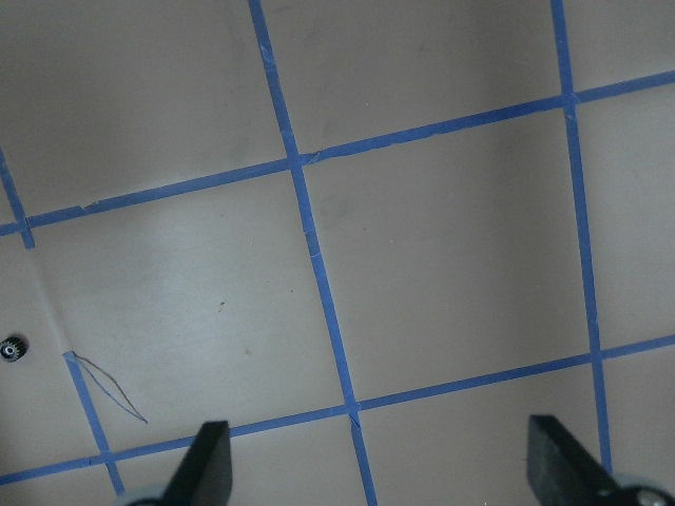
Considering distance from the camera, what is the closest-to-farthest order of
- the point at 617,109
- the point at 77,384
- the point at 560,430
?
1. the point at 560,430
2. the point at 617,109
3. the point at 77,384

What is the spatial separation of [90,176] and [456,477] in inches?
17.62

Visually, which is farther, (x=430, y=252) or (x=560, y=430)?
(x=430, y=252)

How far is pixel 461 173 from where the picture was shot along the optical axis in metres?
0.426

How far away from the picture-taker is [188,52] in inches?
15.80

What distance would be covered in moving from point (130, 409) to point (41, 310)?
124 millimetres

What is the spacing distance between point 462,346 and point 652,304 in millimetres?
180

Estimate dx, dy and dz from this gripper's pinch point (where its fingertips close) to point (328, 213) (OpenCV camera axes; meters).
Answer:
(-0.022, -0.093, 0.272)

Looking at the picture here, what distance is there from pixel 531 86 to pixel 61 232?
424mm

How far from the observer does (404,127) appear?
1.368 feet

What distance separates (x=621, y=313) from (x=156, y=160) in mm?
443

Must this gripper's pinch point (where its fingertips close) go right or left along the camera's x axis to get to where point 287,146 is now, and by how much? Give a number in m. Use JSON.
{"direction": "left", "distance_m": 0.056}

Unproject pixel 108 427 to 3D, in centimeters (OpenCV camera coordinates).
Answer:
(-22.5, 16.9, 47.5)

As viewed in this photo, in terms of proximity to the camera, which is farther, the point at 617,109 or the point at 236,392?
the point at 236,392

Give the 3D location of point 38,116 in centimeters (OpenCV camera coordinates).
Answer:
(-25.3, -11.5, 41.1)

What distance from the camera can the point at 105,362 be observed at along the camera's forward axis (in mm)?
460

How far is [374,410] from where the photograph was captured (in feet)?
1.560

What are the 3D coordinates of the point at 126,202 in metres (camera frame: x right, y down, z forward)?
(-0.186, -0.044, 0.428)

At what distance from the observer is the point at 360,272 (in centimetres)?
44.5

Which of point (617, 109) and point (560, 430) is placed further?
point (617, 109)

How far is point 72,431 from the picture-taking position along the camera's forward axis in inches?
18.73

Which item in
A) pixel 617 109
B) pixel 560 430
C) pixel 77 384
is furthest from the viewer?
pixel 77 384

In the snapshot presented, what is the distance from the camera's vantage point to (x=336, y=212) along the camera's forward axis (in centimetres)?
43.2

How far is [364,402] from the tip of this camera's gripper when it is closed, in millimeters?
325

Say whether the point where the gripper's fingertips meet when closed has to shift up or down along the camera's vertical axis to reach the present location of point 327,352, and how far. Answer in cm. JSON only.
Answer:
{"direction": "down", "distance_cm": 3.6}

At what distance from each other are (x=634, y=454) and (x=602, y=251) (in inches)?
8.57

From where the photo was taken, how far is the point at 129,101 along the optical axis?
0.409 meters
